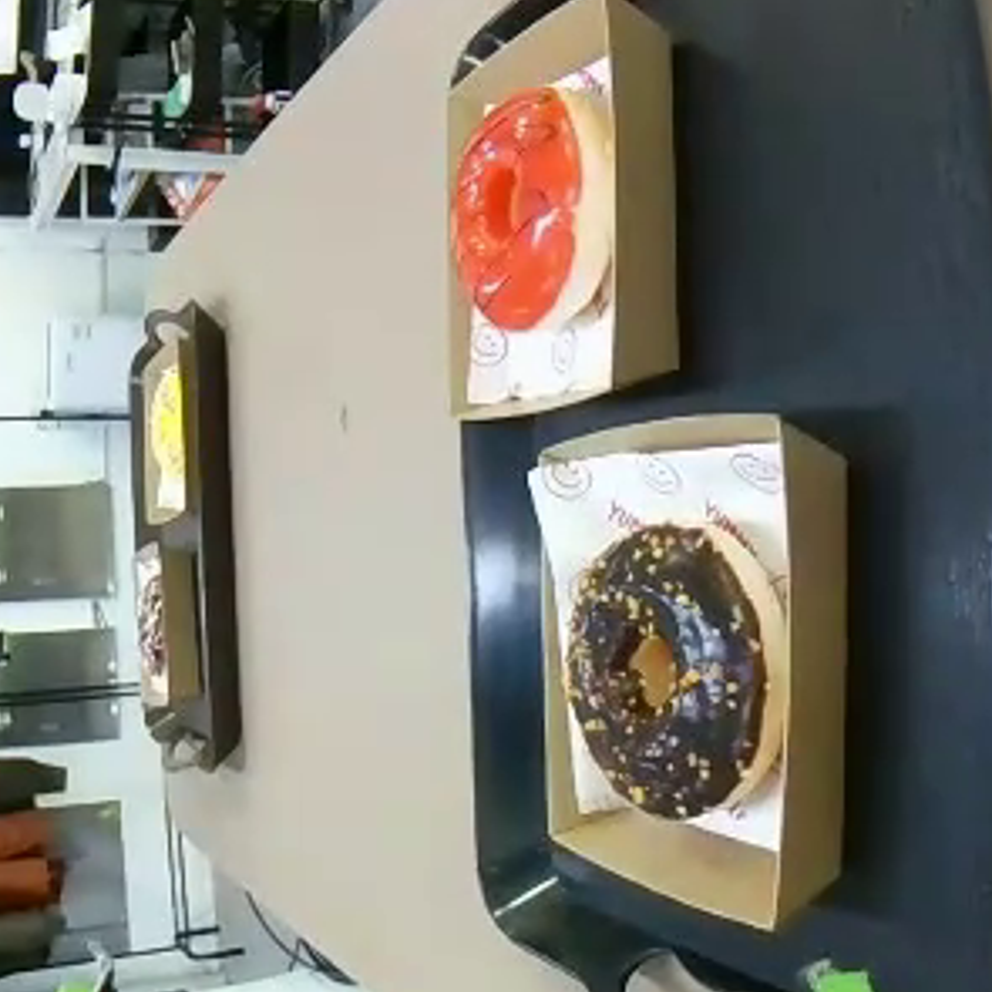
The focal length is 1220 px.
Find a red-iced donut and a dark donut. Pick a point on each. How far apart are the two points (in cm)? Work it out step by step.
Red-iced donut: pixel (532, 186), depth ≈ 42.4 cm
Dark donut: pixel (667, 586), depth ≈ 37.8 cm
Offset across the image ≈ 15.6 cm
Depth offset = 42.4 − 37.8 = 4.6 cm
Distance = √(offset across the image² + depth offset²) = √(15.6² + 4.6²) = 16.3 cm
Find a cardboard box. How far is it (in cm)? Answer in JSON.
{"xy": [741, 882], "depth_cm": 36.8}
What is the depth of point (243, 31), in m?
3.231
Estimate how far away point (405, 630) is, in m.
0.657
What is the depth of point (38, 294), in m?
4.555
